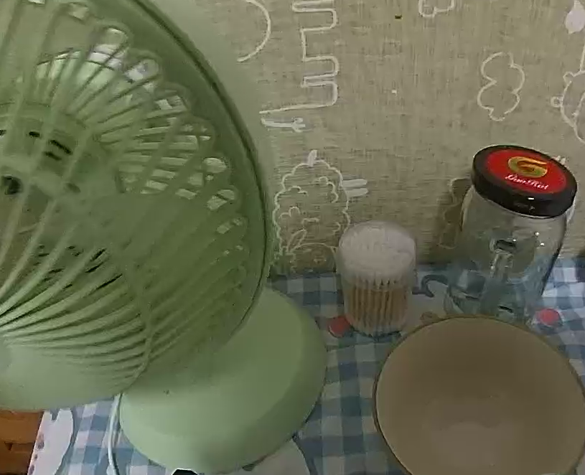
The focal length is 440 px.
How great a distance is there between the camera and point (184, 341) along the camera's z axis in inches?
5.94

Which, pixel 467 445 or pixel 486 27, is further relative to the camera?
pixel 486 27

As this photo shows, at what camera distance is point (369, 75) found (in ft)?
0.961

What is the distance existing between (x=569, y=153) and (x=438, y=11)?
0.164 m

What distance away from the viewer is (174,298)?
0.425 ft

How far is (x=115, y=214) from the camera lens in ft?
0.336

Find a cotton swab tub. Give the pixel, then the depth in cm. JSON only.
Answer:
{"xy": [377, 277], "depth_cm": 30.1}

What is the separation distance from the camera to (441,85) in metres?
0.293

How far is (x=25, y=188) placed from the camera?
0.087 meters

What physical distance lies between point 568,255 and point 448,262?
12.9cm

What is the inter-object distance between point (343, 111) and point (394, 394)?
19.8 centimetres

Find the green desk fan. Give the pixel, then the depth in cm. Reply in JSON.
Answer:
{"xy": [24, 176], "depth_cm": 8.5}

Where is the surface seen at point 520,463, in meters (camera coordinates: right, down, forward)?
(0.126, 0.121, 0.195)

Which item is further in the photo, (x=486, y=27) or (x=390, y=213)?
(x=390, y=213)

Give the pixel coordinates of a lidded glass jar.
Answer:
[512, 245]

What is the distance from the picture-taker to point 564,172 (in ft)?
0.843

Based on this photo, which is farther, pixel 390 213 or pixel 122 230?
pixel 390 213

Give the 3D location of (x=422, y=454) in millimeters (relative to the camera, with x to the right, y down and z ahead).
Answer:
(70, 117, 210)

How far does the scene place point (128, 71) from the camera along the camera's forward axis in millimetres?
92

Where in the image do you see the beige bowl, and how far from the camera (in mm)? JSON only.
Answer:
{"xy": [481, 410], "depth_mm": 243}

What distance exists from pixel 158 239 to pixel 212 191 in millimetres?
19
